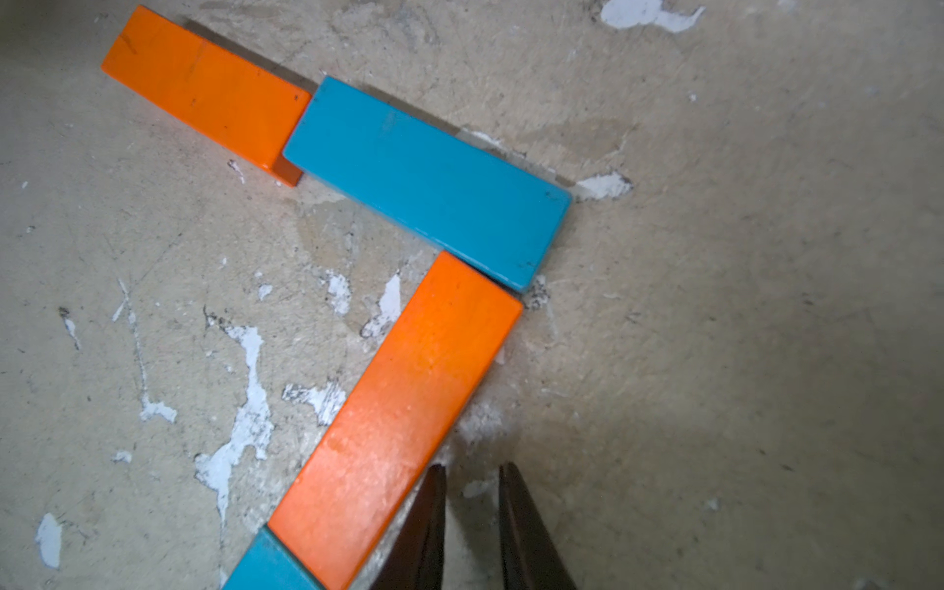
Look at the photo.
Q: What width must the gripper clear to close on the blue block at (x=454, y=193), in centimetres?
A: 2.9
